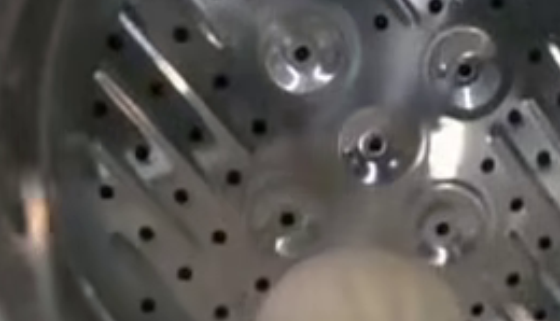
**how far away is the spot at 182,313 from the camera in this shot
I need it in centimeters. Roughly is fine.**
Roughly 33 cm

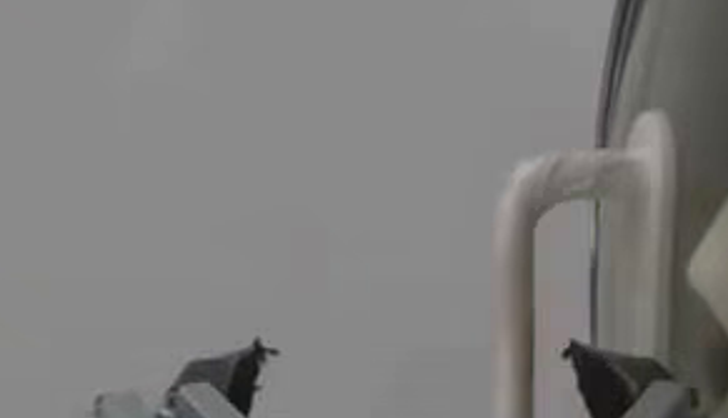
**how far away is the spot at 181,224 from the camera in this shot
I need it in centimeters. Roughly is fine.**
Roughly 55 cm

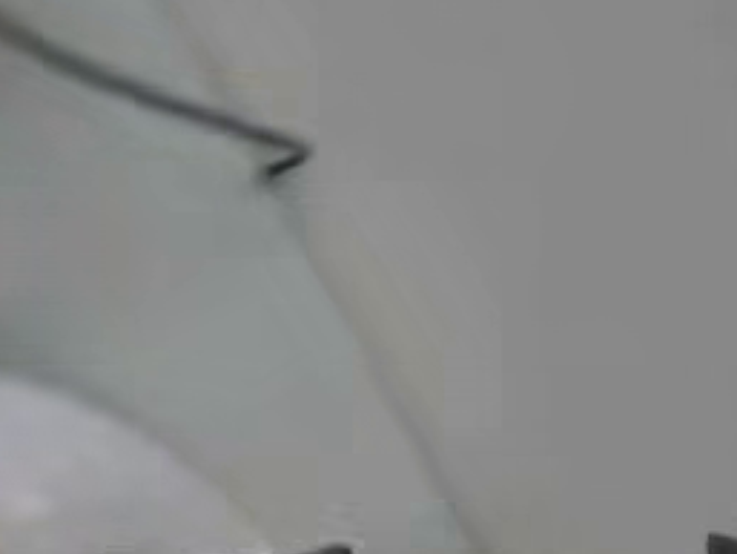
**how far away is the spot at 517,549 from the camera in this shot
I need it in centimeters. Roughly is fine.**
Roughly 53 cm

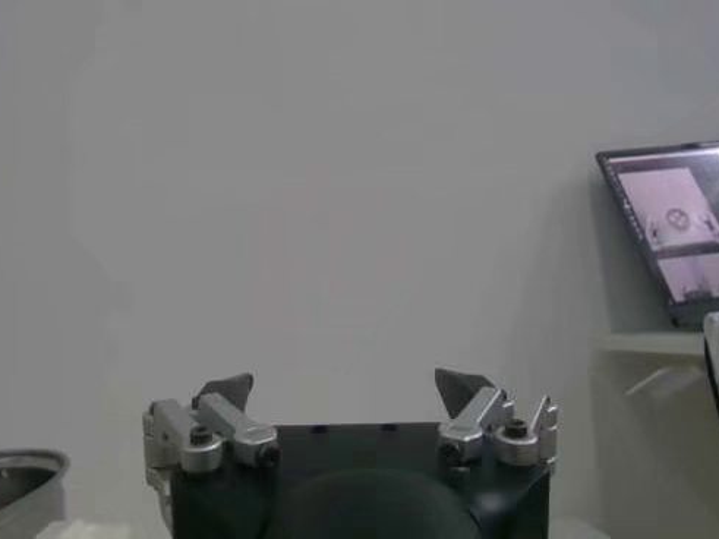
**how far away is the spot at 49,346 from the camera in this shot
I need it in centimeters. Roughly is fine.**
Roughly 56 cm

